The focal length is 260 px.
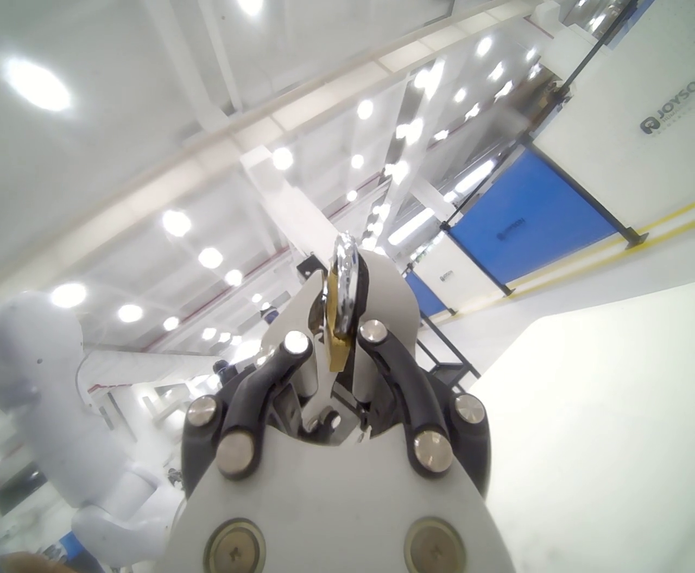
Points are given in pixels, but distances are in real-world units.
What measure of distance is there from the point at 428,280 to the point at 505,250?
1.453 meters

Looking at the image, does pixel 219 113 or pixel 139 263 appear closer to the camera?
pixel 219 113

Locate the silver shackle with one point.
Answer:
[346,271]

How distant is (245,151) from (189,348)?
15.932 ft

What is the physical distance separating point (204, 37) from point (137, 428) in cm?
585.1

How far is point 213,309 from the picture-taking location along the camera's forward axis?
17.588 feet

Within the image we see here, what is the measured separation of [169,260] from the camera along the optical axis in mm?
3856

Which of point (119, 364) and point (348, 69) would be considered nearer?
point (348, 69)

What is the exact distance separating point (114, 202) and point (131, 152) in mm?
559

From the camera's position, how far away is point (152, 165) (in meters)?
2.925

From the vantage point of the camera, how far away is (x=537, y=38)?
423.3 cm

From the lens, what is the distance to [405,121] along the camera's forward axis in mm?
4507

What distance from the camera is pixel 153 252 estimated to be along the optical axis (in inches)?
140.11

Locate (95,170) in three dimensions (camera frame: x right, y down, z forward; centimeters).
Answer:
(-252.9, -110.6, 256.5)

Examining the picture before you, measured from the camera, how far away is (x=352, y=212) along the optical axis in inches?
217.04

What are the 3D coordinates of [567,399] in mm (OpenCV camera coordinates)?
(312, 167, 336)

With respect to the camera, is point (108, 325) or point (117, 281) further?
point (108, 325)

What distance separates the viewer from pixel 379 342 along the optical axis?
0.092m
